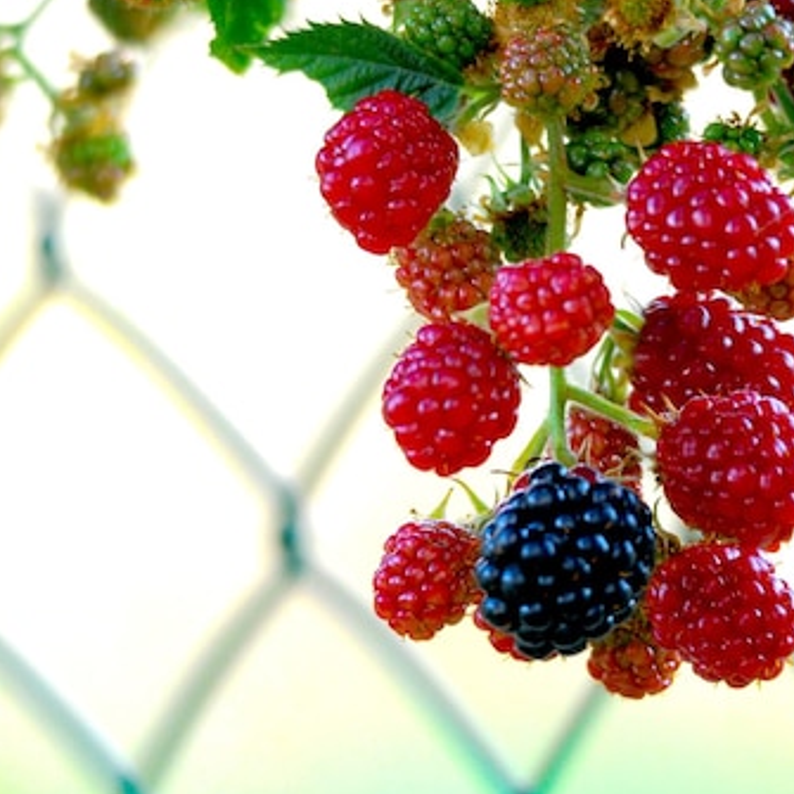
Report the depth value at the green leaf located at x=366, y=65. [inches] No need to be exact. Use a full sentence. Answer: The distance between the lens and the green leaf located at x=366, y=65 is 12 inches.
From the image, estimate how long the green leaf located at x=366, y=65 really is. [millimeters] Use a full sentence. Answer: The estimated length of the green leaf located at x=366, y=65 is 25 millimeters.
